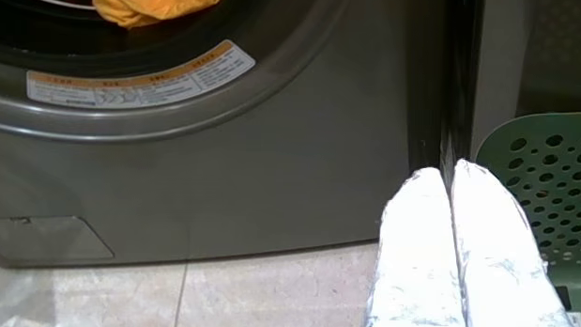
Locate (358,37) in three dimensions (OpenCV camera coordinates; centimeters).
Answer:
(6.7, -12.1, 59.1)

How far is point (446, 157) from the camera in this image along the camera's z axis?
2.479ft

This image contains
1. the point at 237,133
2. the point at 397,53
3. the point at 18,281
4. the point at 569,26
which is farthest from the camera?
the point at 18,281

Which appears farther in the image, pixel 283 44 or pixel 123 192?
pixel 123 192

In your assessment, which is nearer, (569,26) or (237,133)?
(569,26)

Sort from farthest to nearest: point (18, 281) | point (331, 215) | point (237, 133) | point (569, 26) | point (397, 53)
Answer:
point (18, 281), point (331, 215), point (237, 133), point (397, 53), point (569, 26)

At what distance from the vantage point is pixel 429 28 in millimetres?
598

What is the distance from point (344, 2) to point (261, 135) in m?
0.197

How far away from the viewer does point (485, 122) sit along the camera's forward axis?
67.1cm

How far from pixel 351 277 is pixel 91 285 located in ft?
1.249

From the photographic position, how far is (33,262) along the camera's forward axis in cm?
94.1

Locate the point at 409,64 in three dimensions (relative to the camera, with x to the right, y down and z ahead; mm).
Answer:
(123, -102, 620)

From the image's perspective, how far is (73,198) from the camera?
803mm

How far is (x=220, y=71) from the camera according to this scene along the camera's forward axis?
0.664 m

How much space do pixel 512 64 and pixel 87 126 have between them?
0.456 m

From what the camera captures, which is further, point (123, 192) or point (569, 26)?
point (123, 192)

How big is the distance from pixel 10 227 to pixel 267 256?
13.29 inches

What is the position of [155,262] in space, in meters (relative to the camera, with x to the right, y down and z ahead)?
(-0.192, 0.146, 0.926)

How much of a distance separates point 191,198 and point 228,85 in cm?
18.8

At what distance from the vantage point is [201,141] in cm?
71.1

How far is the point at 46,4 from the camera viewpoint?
0.727 metres

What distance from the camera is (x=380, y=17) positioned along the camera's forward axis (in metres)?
0.573

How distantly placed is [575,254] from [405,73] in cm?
36.4
